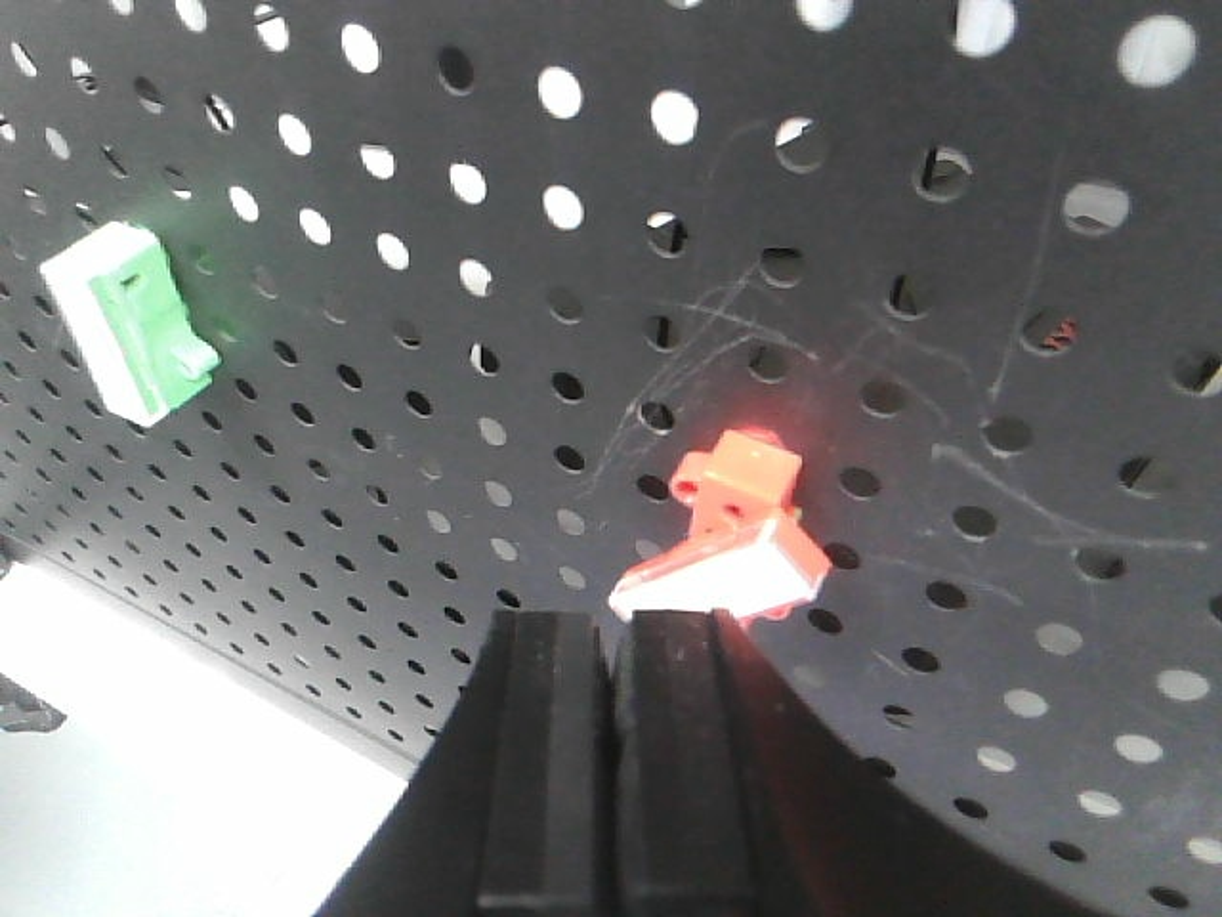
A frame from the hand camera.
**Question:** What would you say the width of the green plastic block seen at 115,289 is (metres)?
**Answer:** 0.022

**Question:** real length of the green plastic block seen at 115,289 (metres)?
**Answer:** 0.038

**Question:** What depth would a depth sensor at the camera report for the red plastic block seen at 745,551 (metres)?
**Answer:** 0.150

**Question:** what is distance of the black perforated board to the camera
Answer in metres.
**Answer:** 0.163

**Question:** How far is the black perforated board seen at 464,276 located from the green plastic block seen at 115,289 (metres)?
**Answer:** 0.070

